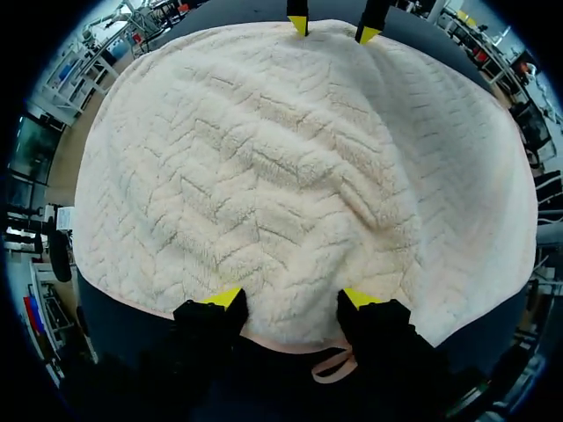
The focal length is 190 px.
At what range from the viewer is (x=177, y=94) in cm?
11.8

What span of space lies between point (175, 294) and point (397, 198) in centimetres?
15.7

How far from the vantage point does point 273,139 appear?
0.361ft

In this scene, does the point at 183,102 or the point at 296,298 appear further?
the point at 183,102

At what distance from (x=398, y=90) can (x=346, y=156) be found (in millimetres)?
97

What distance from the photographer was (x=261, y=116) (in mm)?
112

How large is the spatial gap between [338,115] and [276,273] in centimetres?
11.0

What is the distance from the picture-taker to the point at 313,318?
0.097 m

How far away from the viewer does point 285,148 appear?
0.109 metres

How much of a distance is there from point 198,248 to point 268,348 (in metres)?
0.076

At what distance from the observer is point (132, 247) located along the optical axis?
10.4 cm

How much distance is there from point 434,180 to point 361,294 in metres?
0.098

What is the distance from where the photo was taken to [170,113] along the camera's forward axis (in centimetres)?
11.7

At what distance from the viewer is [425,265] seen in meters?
0.098

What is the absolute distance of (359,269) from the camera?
100 mm

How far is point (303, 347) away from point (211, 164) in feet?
0.424

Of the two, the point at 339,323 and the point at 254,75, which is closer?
the point at 339,323

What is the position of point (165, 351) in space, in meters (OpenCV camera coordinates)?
(-0.045, 0.049, 0.043)

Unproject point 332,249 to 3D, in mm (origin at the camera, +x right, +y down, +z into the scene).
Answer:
(24, 17, 100)

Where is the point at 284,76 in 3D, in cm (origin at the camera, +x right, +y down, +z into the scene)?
(-0.4, -11.0, 11.5)
